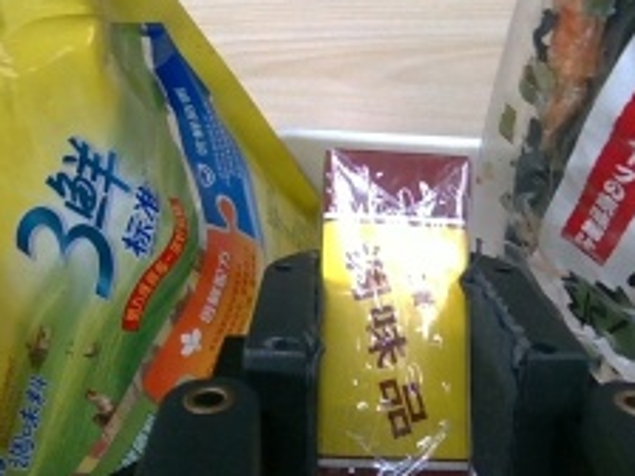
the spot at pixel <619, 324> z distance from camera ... 0.16 metres
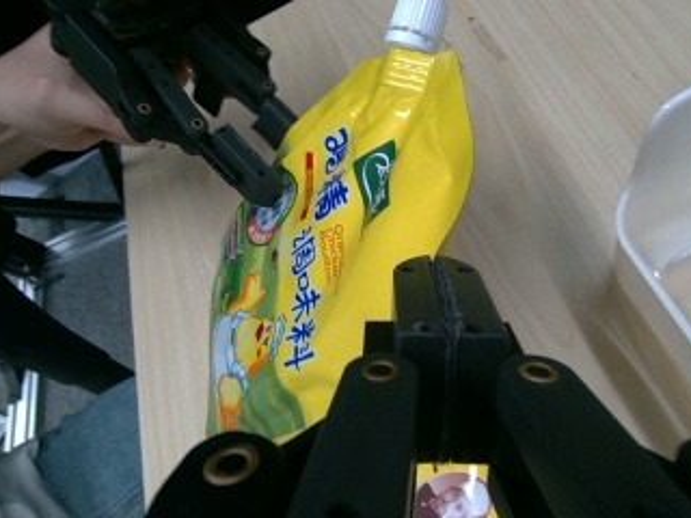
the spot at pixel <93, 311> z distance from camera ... 1.25 metres
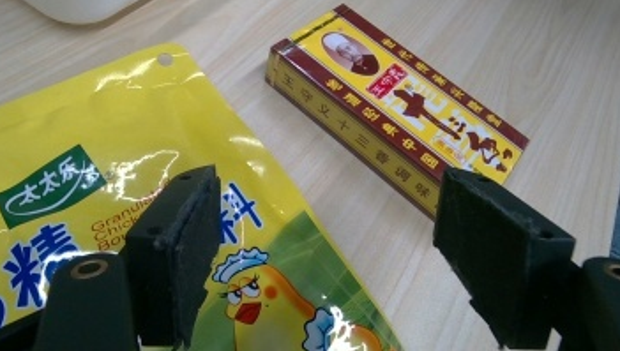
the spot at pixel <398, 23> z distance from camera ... 0.25 metres
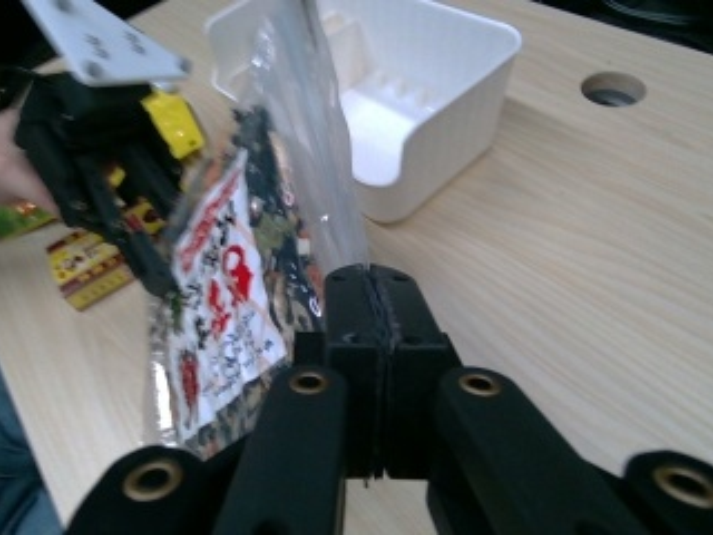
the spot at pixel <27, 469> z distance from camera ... 0.41 metres
